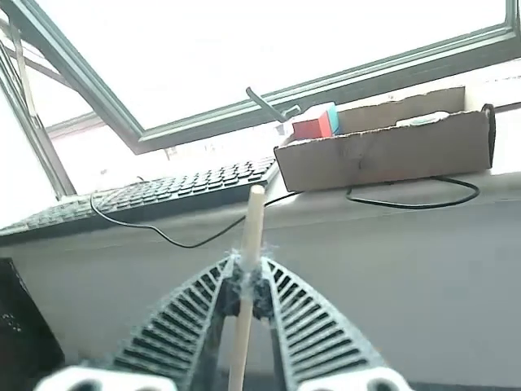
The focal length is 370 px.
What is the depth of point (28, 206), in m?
0.658
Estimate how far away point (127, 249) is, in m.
0.513
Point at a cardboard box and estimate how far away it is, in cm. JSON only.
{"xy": [375, 151], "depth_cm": 31.2}
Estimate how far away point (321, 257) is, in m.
0.413
